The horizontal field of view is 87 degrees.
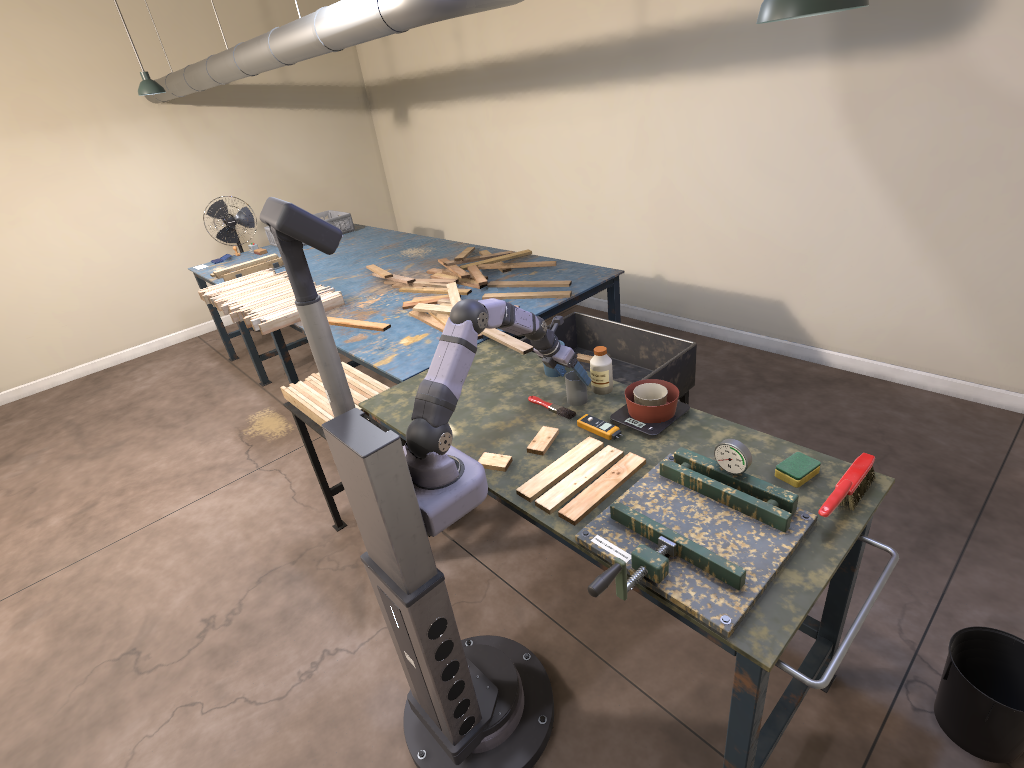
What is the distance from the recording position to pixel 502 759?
5.156 feet

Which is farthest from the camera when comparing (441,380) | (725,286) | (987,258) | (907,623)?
(725,286)

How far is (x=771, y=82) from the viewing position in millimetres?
2874

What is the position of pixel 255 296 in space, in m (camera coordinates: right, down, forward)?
(-1.478, -0.504, 3.116)

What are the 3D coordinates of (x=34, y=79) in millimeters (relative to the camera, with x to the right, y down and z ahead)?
(-3507, -2236, 3972)

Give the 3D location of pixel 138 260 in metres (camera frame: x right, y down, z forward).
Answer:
(-3.253, -1.076, 4.711)

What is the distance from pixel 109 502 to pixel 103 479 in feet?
0.98

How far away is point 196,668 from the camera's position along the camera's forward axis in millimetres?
2019

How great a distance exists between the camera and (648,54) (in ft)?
10.80

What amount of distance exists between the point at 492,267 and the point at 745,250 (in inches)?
62.82

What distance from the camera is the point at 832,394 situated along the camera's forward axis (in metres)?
3.02

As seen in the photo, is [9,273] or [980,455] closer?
[980,455]

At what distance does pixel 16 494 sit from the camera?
3.20 meters

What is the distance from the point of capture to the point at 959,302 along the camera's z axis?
2678 millimetres

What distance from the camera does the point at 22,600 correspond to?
2.44 meters

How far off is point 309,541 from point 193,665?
0.64m

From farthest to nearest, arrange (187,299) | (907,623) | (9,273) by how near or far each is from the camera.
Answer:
1. (187,299)
2. (9,273)
3. (907,623)

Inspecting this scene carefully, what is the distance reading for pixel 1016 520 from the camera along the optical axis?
83.55 inches

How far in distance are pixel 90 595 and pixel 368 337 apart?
168.2cm

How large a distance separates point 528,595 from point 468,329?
129.1 cm

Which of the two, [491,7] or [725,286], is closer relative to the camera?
[491,7]

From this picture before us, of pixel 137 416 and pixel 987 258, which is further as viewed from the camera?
pixel 137 416

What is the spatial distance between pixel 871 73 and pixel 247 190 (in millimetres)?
4947
